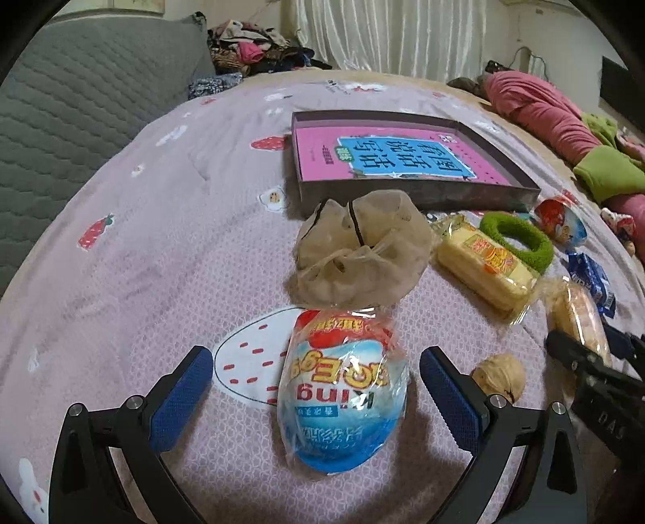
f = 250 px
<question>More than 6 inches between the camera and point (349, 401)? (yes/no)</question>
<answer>no</answer>
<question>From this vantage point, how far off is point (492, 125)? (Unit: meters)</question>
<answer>around 0.45 meters</answer>
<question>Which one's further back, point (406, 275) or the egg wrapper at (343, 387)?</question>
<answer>point (406, 275)</answer>
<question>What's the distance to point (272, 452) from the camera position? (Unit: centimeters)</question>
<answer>around 9 centimeters</answer>
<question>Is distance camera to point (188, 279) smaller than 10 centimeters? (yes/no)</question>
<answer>no</answer>
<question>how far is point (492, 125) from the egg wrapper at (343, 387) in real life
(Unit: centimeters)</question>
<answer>around 73 centimeters</answer>
